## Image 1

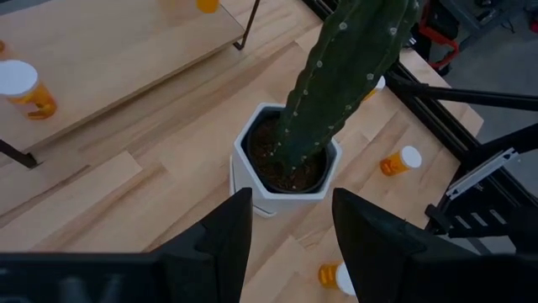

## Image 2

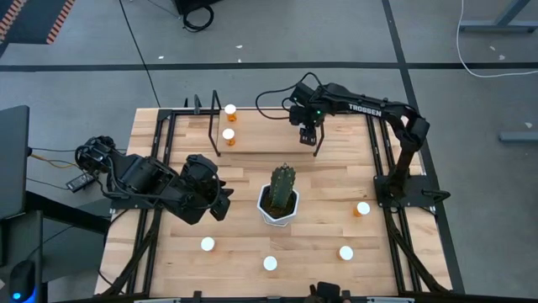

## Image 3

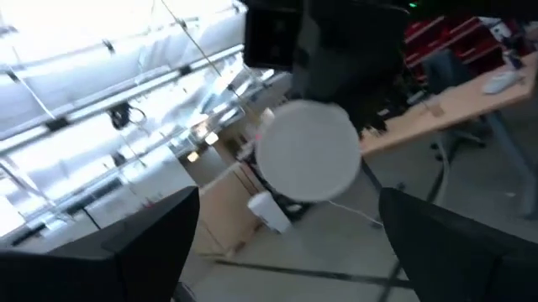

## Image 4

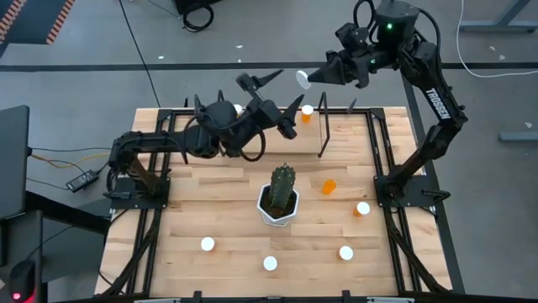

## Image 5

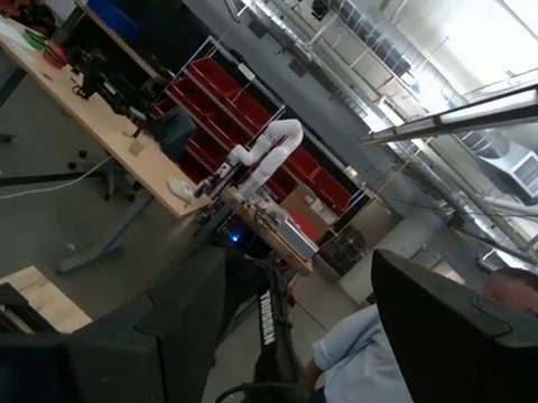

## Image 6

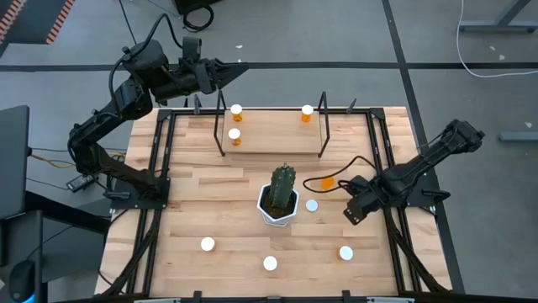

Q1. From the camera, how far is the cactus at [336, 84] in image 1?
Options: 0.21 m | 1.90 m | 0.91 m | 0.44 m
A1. 0.21 m

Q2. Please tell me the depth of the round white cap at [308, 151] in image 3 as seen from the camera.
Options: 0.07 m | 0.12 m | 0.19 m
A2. 0.12 m

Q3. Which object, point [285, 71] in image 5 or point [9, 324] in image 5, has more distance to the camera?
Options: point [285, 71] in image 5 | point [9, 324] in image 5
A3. point [285, 71] in image 5

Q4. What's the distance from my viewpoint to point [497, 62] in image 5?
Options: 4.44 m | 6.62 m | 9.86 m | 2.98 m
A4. 2.98 m

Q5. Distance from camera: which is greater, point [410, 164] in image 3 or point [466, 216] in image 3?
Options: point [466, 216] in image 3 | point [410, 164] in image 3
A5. point [410, 164] in image 3

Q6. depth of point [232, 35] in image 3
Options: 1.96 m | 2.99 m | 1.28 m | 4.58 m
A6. 4.58 m

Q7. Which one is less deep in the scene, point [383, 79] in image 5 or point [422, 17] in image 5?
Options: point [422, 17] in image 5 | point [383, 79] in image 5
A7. point [422, 17] in image 5

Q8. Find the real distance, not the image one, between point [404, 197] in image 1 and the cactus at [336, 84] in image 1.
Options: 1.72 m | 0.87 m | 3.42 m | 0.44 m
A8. 0.44 m

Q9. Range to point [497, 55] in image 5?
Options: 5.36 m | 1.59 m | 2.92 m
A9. 2.92 m

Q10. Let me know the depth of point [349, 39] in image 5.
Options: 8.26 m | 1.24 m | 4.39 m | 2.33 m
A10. 4.39 m

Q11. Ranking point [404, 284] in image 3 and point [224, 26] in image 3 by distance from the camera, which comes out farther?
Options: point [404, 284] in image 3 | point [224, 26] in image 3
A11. point [224, 26] in image 3

